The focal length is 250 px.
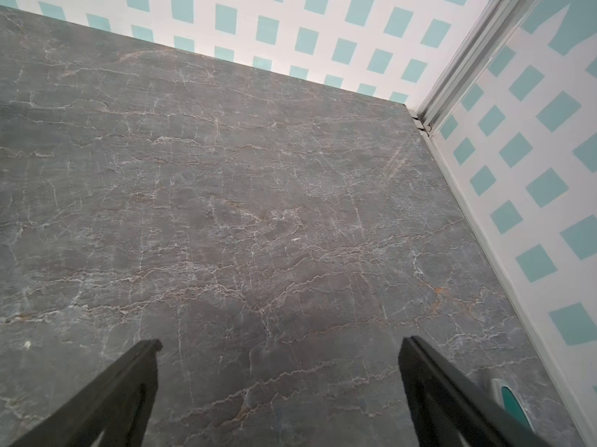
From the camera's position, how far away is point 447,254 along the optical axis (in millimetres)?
256

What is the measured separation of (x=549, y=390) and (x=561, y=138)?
24.0 centimetres

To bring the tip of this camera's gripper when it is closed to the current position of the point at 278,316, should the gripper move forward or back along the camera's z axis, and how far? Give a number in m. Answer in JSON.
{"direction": "forward", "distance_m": 0.077}

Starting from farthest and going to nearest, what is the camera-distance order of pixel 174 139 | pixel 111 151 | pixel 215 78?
pixel 215 78 → pixel 174 139 → pixel 111 151

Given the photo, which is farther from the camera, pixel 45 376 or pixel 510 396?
pixel 510 396

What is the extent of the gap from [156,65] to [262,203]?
24.4 centimetres

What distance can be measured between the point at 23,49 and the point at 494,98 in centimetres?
59.6

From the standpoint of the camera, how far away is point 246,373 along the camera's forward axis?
5.82 inches

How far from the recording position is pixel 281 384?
150 millimetres

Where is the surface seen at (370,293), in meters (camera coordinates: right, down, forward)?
(0.055, 0.051, 0.205)

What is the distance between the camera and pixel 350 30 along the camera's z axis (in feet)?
1.237

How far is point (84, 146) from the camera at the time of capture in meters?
0.205

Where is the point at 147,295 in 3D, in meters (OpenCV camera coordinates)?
(-0.098, 0.044, 0.155)

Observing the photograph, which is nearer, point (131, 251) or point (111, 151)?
point (131, 251)

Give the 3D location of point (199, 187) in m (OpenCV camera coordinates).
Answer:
(-0.089, -0.030, 0.216)

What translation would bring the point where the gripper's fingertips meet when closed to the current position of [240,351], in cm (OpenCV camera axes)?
(-2.8, 2.5, 5.7)

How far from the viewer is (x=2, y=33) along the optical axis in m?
0.258

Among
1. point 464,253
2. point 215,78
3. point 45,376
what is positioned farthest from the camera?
point 215,78

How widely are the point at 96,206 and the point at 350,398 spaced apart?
217 millimetres

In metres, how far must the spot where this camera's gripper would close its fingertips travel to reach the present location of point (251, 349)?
0.069

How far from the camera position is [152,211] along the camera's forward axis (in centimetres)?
18.9

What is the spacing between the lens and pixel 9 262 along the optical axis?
140 millimetres

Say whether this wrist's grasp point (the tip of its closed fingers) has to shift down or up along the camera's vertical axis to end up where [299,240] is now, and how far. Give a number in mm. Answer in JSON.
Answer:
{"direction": "up", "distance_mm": 35}

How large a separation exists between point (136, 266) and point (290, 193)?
0.141 metres

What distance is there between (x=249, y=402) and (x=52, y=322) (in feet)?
0.392

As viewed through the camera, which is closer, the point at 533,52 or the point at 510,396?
the point at 510,396

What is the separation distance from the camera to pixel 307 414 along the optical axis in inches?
5.75
